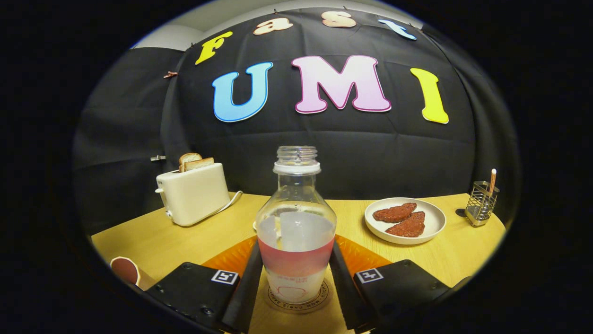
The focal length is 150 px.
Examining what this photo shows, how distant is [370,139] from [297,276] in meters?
0.499

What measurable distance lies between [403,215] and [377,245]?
118 mm

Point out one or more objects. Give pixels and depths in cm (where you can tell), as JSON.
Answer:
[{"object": "smooth cream plastic toaster", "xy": [192, 195], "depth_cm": 34.0}, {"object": "pale matt wood-grain table", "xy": [180, 240], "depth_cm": 25.0}, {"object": "round paper-like coaster", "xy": [299, 308]}, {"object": "wire-metal holder", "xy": [482, 204]}]

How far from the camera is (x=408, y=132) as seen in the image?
1.415 ft

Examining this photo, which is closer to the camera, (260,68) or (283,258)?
(283,258)

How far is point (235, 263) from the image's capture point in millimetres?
83

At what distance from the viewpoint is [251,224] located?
348 mm

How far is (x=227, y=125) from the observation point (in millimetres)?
602

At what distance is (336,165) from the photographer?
0.517 meters

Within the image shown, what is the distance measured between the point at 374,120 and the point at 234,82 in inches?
23.83

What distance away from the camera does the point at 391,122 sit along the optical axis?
44.3 centimetres

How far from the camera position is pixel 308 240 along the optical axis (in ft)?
0.296

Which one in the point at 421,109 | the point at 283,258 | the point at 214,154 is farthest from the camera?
the point at 214,154

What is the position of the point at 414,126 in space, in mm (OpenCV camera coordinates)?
(420, -175, 420)

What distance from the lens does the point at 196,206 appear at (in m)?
0.348

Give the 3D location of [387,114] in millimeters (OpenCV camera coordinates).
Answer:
(313, -213, 441)

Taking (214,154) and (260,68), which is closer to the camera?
(260,68)

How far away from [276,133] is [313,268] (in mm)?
518
